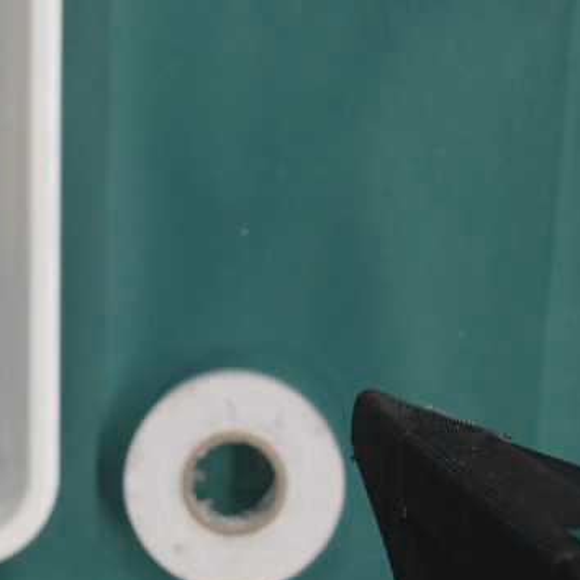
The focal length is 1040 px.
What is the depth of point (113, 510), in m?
0.377
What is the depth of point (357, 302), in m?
0.368
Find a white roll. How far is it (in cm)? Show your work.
Position in the image: (244, 552)
Endpoints: (156, 561), (312, 404)
Span in pixels = sqrt((312 - 156)^2 + (561 - 404)^2) = 221 px
Physical span ≈ 7.7 cm
Distance = focal length * physical span / span in pixels = 1040 * 7.7 / 221 = 36.2 cm
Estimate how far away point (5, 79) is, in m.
0.354
